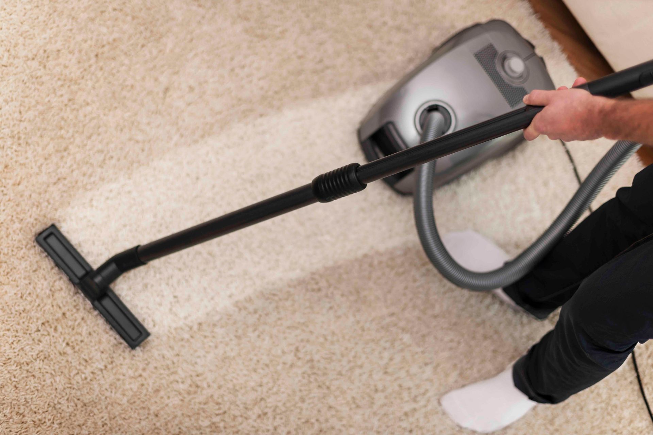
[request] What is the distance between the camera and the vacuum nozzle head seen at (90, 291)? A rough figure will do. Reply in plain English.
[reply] Seen from the camera, the vacuum nozzle head seen at (90, 291) lies at a depth of 1.2 m.
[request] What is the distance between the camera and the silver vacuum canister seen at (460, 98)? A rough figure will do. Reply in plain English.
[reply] Seen from the camera, the silver vacuum canister seen at (460, 98) lies at a depth of 1.3 m.
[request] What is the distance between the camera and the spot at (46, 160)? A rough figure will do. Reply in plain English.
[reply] Seen from the camera, the spot at (46, 160) lies at a depth of 1.3 m.
